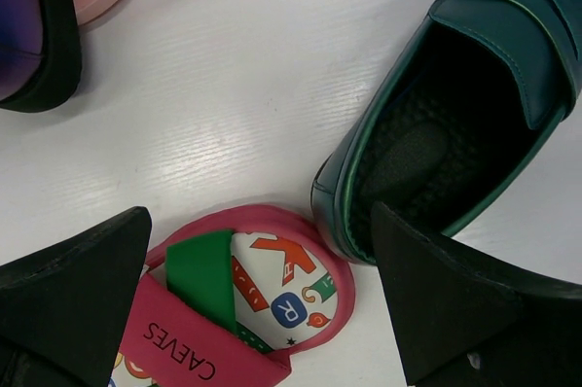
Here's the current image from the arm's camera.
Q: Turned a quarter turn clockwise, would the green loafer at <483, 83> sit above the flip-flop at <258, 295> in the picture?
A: no
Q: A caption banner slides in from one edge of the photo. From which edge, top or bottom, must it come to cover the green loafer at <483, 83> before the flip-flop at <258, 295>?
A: top
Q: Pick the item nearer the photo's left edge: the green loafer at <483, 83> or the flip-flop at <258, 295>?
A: the flip-flop
